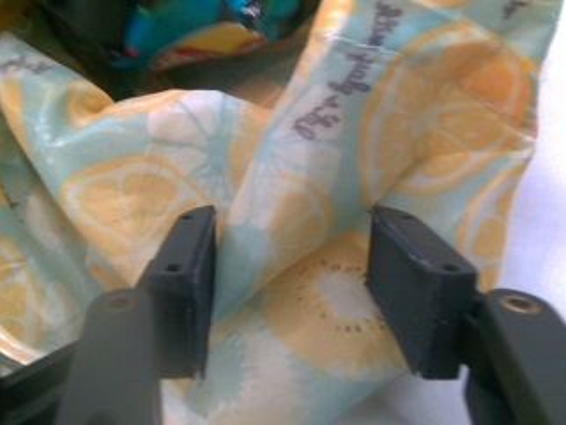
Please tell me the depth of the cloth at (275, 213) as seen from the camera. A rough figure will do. 9 cm.
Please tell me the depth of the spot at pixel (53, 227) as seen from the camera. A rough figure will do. 13 cm.
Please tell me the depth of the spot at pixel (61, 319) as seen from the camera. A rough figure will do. 11 cm.
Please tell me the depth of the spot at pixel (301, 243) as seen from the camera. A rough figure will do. 9 cm.
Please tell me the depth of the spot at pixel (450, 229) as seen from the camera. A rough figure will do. 10 cm.
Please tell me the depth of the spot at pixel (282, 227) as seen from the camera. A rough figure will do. 9 cm.
